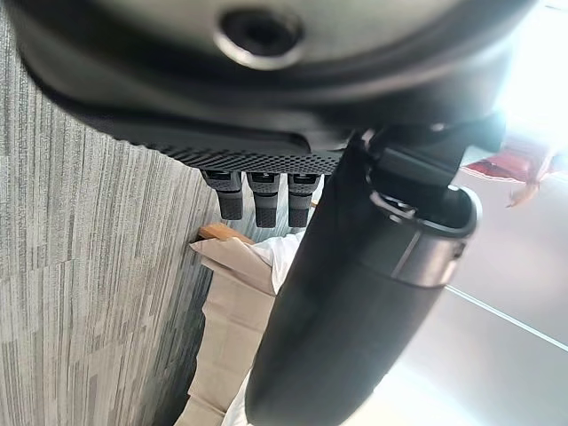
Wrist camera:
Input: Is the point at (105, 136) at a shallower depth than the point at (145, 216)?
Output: Yes.
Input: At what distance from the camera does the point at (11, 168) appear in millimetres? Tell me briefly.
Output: The point at (11, 168) lies at roughly 613 mm from the camera.
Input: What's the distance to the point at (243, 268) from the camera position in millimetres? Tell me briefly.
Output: The distance from the camera to the point at (243, 268) is 1278 mm.
